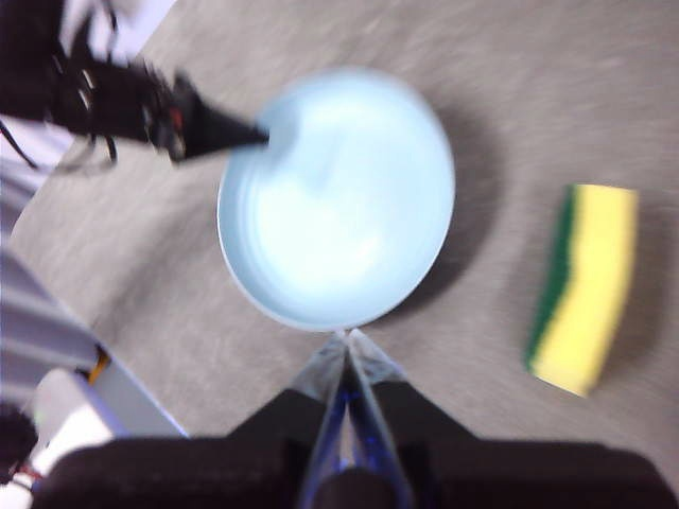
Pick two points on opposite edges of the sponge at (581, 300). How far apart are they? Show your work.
True size ~ 10.9 cm
Edges: (561, 387), (610, 186)
Size in the image = sqrt((610 - 561)**2 + (387 - 186)**2) = 207 px
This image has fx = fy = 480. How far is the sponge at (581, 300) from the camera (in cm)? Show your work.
Distance from the camera = focal length * true size / size in the image = 480 * 10.9 / 207 = 25.3 cm
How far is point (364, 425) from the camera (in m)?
0.101
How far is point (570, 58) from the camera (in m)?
0.370
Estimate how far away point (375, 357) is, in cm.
11.2
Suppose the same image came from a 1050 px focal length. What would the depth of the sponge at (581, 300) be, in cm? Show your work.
Distance from the camera = focal length * true size / size in the image = 1050 * 10.9 / 207 = 55.3 cm
